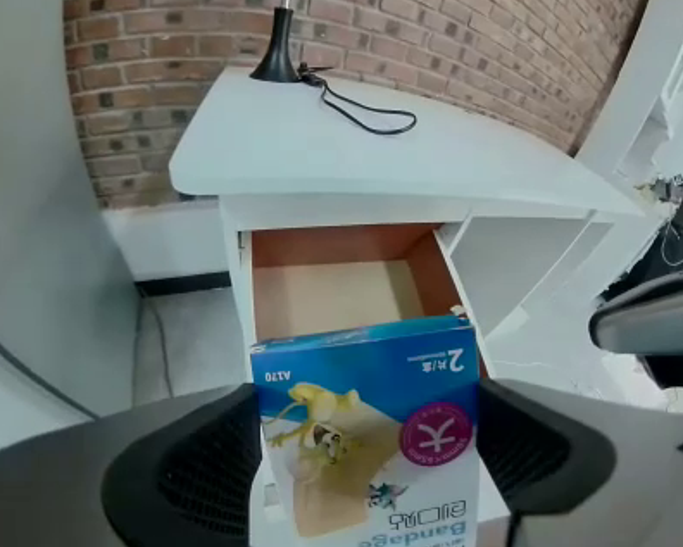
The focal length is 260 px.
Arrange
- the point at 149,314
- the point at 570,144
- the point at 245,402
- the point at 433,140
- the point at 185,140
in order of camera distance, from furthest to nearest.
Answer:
1. the point at 570,144
2. the point at 149,314
3. the point at 433,140
4. the point at 185,140
5. the point at 245,402

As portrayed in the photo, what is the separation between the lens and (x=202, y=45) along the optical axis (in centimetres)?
45.6

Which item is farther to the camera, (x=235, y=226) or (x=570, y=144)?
(x=570, y=144)

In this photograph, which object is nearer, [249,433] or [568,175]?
[249,433]

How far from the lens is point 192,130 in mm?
195

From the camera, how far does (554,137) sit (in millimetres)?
1022

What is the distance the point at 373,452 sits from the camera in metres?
0.083

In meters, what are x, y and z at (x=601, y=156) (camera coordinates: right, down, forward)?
(1.409, -0.631, 0.953)

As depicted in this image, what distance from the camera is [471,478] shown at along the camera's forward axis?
82 millimetres

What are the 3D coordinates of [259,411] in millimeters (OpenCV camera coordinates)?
(-29, 48, 85)

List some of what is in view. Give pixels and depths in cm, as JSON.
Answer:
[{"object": "open drawer", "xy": [335, 294], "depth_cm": 41.8}]

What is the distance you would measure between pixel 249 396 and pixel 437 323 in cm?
6.7

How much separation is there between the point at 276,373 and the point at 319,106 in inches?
13.88

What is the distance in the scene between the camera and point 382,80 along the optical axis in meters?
0.647

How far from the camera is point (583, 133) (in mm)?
1065

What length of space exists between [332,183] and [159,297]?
99.3cm

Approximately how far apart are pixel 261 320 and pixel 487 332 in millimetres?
902

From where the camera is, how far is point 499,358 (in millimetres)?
954
